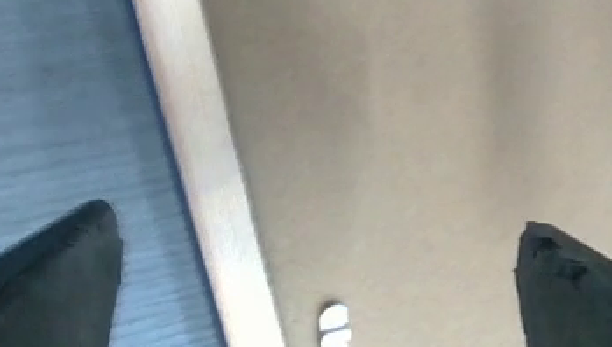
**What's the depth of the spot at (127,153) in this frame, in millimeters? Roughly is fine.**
200

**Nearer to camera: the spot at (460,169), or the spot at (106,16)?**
spot at (106,16)

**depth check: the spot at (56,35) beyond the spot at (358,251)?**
No.

